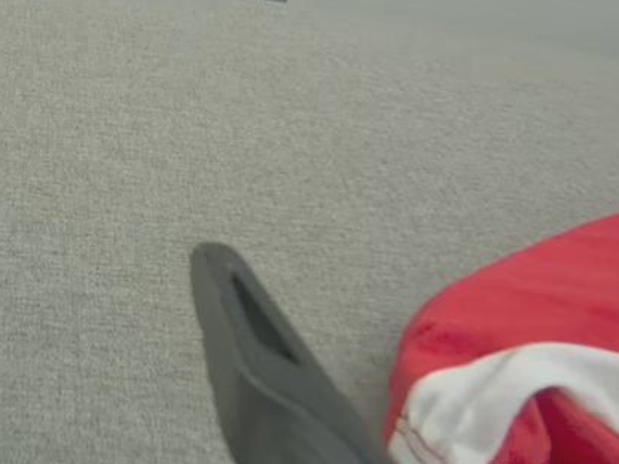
At what distance from the camera does the spot at (545, 201) appear? Use mm. Answer: 337 millimetres
Say whether the spot at (363, 133) is located less than 600 millimetres from the camera that shot this. Answer: Yep
Along the viewing direction, how far away is the spot at (54, 207)? Use mm. Answer: 234 millimetres
I'm trying to figure out if the spot at (616, 461) or the spot at (161, 307) is closer to the camera. Which? Answer: The spot at (616, 461)
